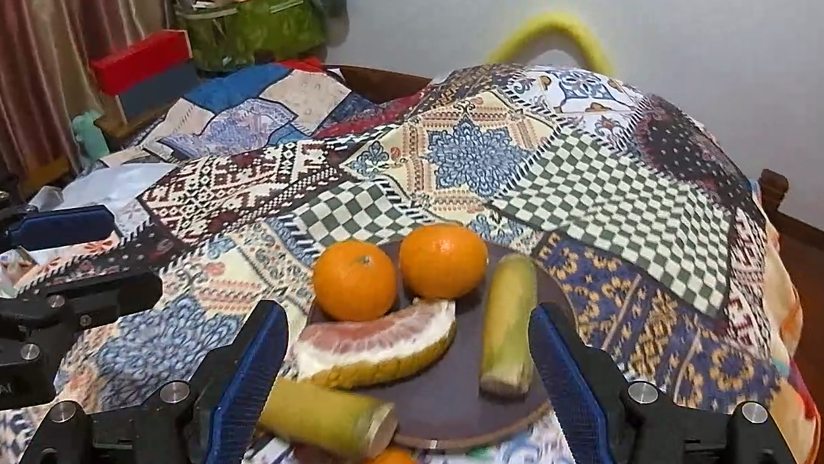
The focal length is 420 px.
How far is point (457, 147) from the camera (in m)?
0.511
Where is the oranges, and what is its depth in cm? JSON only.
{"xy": [444, 261], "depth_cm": 29.8}
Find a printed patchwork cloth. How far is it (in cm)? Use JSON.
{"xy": [607, 190], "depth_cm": 45.0}
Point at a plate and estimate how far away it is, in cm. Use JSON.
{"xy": [472, 417], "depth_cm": 23.6}
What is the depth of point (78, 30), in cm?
125.2
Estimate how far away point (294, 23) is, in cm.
155.6
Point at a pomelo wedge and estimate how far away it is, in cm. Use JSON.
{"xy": [377, 349], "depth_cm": 25.6}
